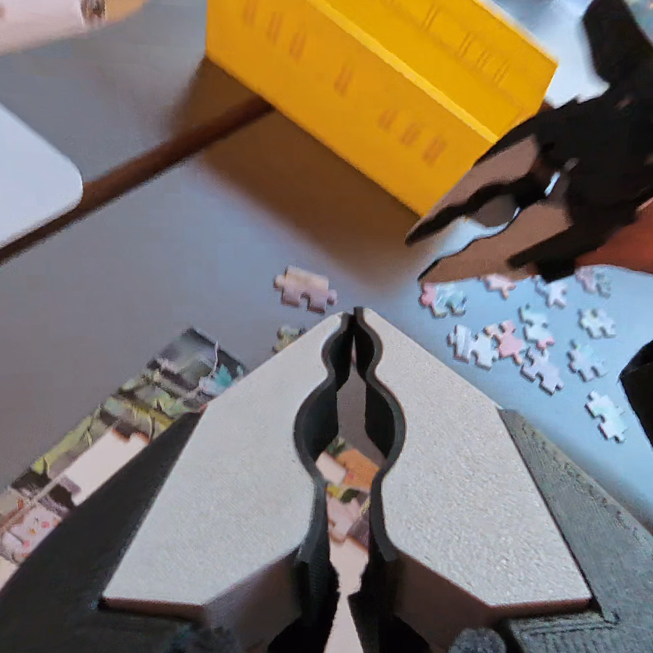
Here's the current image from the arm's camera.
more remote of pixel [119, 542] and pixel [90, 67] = pixel [90, 67]
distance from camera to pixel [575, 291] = 510 mm
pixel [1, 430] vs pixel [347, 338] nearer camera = pixel [347, 338]
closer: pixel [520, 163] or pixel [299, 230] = pixel [520, 163]
